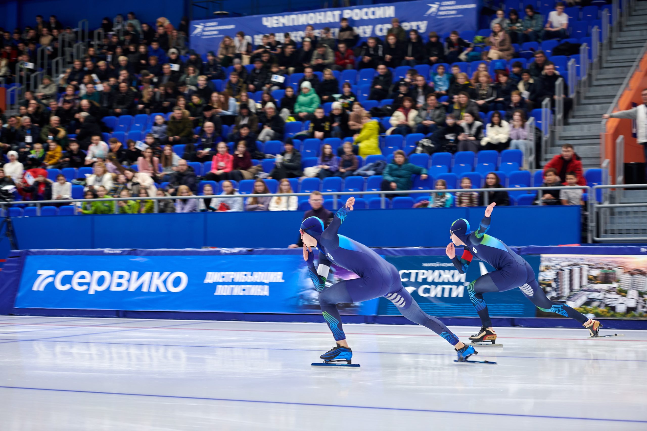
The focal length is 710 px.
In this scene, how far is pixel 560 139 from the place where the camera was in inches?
558

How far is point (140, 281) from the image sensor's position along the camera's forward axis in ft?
38.5

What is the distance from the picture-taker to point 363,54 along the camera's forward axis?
18.0m

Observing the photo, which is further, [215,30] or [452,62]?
[215,30]

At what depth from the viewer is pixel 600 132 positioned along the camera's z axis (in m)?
13.9

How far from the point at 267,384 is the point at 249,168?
32.4ft

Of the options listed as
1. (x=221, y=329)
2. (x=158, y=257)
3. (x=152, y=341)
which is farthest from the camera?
(x=158, y=257)

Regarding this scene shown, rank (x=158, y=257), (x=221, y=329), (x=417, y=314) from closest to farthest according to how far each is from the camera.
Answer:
(x=417, y=314), (x=221, y=329), (x=158, y=257)

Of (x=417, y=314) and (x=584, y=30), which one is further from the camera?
(x=584, y=30)

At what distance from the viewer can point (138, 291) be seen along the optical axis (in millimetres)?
11727

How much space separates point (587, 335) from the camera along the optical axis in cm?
893

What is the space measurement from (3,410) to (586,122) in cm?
1279

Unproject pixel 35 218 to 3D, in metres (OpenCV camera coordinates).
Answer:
(-6.01, 0.06, 14.92)

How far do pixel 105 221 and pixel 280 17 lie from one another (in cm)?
922

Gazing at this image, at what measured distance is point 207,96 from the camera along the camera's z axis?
57.9ft

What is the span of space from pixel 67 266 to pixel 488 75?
8922 millimetres

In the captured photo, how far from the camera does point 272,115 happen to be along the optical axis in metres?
16.1

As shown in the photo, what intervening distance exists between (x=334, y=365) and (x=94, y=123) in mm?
13427

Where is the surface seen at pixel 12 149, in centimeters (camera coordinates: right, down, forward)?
(-781, -165, 1794)

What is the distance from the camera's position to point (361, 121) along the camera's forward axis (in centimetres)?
1515

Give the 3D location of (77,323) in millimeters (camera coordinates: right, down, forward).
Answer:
(-3744, 1646, 10883)

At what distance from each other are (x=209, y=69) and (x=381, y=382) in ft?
50.2

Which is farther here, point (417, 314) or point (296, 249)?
point (296, 249)
